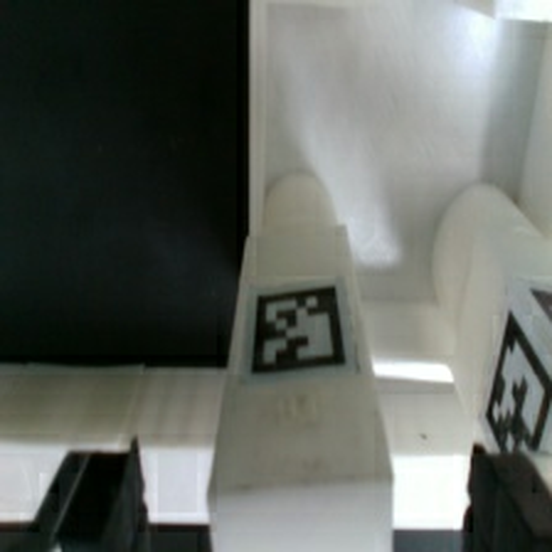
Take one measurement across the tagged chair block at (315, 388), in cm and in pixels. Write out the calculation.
Real span: about 3.1 cm
Edge pixels: (225, 388), (375, 388)
Apparent span = 375 - 225 = 150 px
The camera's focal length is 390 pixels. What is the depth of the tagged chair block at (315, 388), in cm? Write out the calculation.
Depth = focal length * real span / apparent span = 390 * 3.1 / 150 = 8.1 cm
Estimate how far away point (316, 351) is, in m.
0.086
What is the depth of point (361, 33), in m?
0.134
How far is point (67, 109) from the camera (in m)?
0.141
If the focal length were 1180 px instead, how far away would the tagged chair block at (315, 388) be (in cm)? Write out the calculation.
Depth = focal length * real span / apparent span = 1180 * 3.1 / 150 = 24.4 cm
